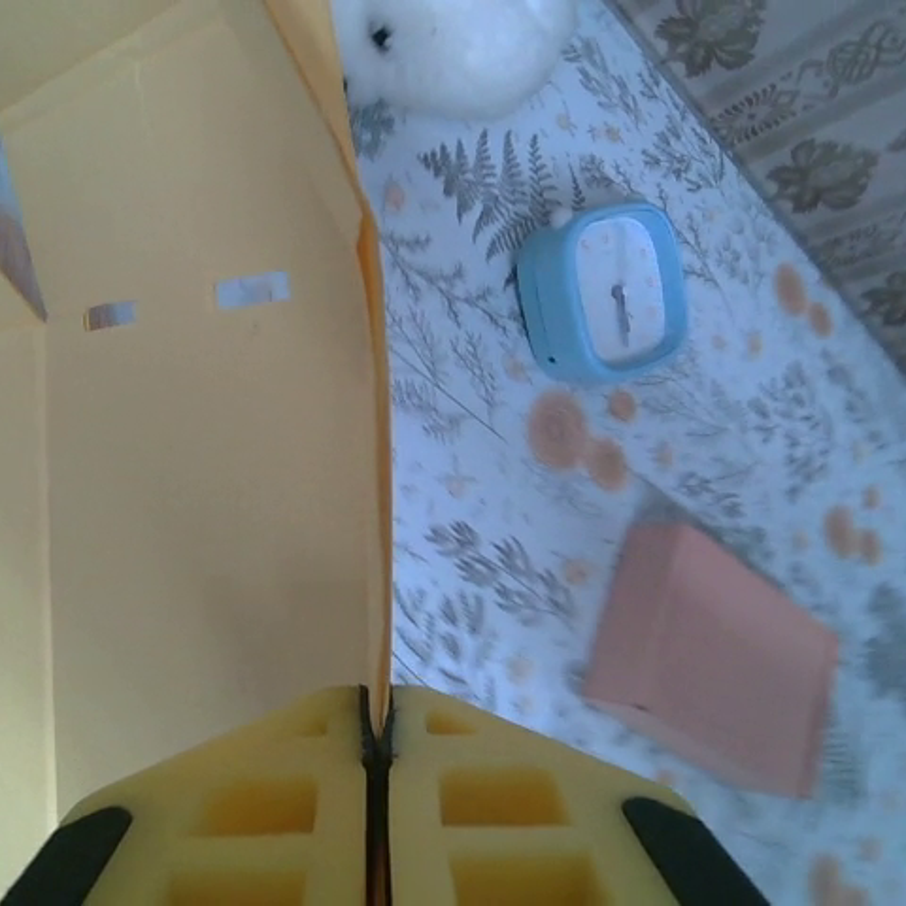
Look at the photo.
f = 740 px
Which way would a fan aimed from the white plush toy at the pink block at [708, 661] push the air, right or left as seen by the camera?
Right

In a pixel editor, which arrow, right or left, would you hold to drag a marker placed on the white plush toy over to the pink block at [708, 661]?
Right

A hand reaching in from which edge of the photo is more likely to knock the clock, right or left?
Right

Cropping slivers off the image's lower edge, which object is lost sooner, the clock or the pink block at [708, 661]?
The pink block

